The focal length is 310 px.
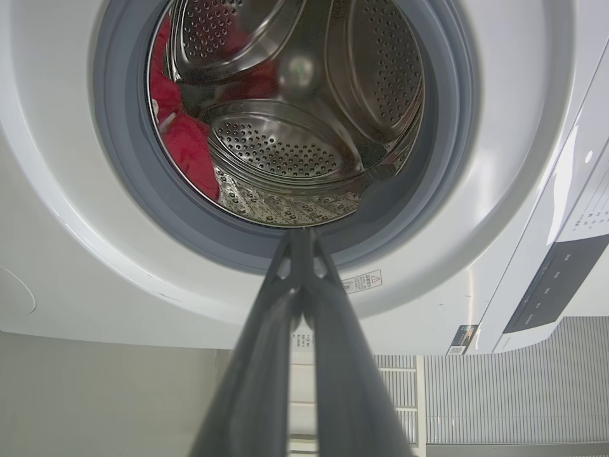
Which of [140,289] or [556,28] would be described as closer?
[556,28]

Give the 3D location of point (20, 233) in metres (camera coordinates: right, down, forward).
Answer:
(-0.327, 0.006, 0.352)

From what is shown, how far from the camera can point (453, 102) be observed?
25.7 centimetres

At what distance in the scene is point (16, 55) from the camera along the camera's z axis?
25.5 centimetres

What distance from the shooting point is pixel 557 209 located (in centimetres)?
29.8

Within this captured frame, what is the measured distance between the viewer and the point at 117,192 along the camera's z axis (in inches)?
13.17

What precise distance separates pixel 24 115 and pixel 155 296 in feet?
0.76

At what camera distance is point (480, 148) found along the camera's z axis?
281mm

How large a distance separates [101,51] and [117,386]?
849mm

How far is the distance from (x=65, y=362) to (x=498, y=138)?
2.775 ft

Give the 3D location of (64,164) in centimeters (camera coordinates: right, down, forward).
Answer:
(-25.0, -6.6, 31.9)

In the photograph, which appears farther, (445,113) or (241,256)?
(241,256)

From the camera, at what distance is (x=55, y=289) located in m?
0.40

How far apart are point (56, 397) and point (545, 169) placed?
34.90 inches

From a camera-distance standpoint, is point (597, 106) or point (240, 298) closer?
point (597, 106)

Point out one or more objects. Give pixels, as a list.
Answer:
- grey ribbed panel [543, 381]

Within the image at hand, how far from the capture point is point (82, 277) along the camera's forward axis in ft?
1.25

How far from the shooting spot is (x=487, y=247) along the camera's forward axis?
0.32m
